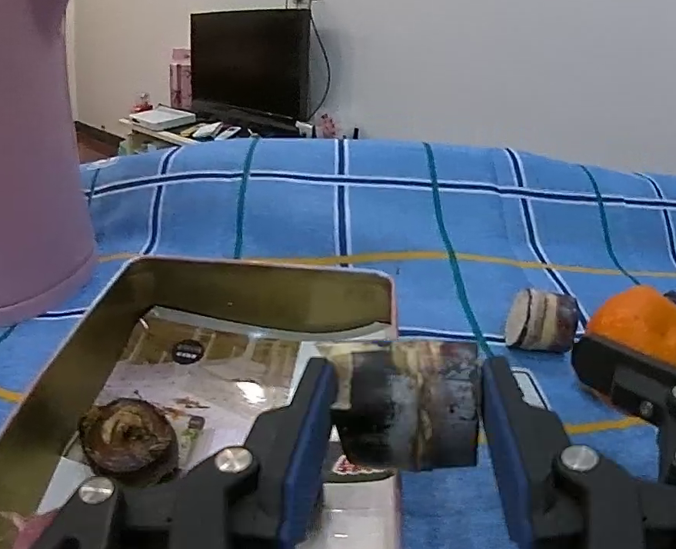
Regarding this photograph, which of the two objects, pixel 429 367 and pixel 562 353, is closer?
pixel 429 367

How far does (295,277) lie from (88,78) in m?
3.939

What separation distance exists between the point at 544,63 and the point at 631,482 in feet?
4.679

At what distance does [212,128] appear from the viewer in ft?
6.348

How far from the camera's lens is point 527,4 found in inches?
45.36

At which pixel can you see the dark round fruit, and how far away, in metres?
(129, 431), 0.166 metres

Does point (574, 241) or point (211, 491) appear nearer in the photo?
point (211, 491)

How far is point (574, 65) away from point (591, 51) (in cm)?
6.9

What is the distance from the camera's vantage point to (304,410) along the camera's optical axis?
0.098 meters

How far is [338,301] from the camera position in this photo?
0.252 m

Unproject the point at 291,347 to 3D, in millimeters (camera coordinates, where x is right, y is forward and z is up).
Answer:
(-26, 256, -40)

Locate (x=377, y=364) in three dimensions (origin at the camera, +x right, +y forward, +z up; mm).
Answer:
(10, 117, -23)

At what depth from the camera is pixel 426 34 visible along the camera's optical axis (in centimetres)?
140.6

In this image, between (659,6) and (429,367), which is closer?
(429,367)

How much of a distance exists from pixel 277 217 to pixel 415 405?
261mm

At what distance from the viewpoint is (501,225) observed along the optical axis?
1.187 feet

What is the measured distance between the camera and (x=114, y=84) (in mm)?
2923

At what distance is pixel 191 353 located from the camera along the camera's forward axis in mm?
249

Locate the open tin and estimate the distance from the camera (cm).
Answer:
(260, 281), 25.1 cm
